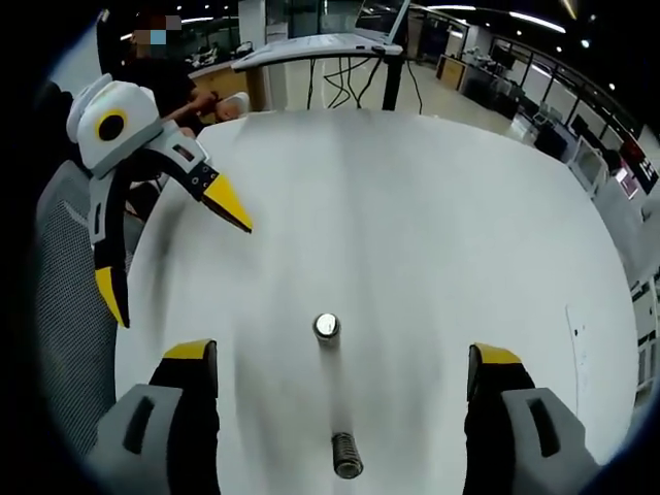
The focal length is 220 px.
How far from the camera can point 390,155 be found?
0.949ft

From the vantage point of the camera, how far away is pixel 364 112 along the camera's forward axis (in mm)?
370

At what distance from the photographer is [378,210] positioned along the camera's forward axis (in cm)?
23.1

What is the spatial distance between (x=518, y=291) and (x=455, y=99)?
415.8 centimetres

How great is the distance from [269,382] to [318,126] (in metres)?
0.367

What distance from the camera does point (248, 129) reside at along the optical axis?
0.329m

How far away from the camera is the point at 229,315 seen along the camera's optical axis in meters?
0.166

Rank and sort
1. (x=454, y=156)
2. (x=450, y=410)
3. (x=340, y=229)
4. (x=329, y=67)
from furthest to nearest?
(x=329, y=67) > (x=454, y=156) > (x=340, y=229) > (x=450, y=410)

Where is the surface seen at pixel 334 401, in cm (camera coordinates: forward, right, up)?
(13.6, -0.3, -11.2)

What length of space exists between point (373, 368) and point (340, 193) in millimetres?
183

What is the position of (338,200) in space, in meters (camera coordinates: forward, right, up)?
(0.236, 0.000, 0.057)

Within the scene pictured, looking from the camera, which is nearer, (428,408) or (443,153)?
(428,408)

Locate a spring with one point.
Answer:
(345, 454)

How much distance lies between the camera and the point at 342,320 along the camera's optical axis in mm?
170

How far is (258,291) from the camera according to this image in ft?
0.588

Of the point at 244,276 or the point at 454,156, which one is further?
the point at 454,156

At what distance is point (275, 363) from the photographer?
14.9 centimetres

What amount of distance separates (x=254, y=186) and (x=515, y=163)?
51.5cm
